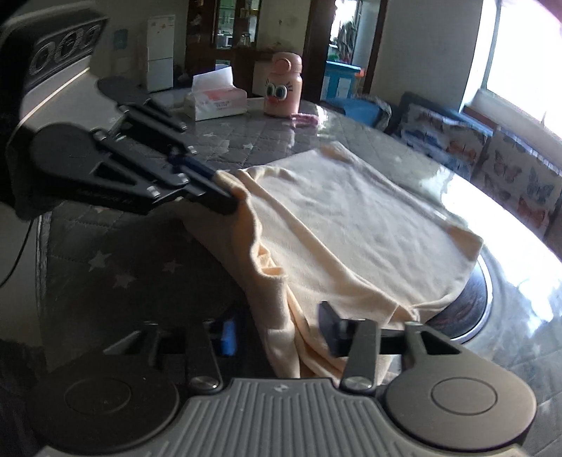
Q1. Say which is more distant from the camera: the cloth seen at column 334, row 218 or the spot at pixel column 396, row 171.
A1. Checking the cloth seen at column 334, row 218 against the spot at pixel column 396, row 171, the farther from the camera turns out to be the spot at pixel column 396, row 171.

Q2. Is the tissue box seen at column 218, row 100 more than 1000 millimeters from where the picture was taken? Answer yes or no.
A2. No

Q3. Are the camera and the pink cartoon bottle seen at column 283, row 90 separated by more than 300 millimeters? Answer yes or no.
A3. Yes

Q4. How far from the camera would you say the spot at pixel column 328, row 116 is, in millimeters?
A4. The distance from the camera to the spot at pixel column 328, row 116 is 613 millimeters.

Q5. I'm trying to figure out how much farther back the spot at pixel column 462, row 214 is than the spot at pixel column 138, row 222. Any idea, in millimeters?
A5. Along the optical axis, the spot at pixel column 462, row 214 is offset behind the spot at pixel column 138, row 222 by 104 millimeters.

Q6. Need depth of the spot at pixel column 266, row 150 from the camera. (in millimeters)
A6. The spot at pixel column 266, row 150 is at a depth of 402 millimeters.

